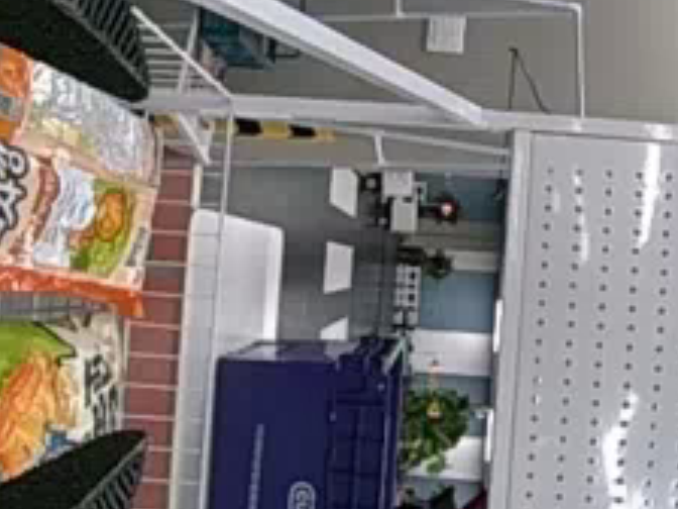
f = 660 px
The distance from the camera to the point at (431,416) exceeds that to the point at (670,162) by 819.0 centimetres.
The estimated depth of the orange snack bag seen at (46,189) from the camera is 40.9 centimetres.
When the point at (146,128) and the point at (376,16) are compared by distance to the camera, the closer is the point at (146,128).
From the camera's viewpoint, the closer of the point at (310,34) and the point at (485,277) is the point at (310,34).
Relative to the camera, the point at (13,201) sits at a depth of 39.0 centimetres.
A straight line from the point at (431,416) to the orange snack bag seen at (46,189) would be 871.1 centimetres long.
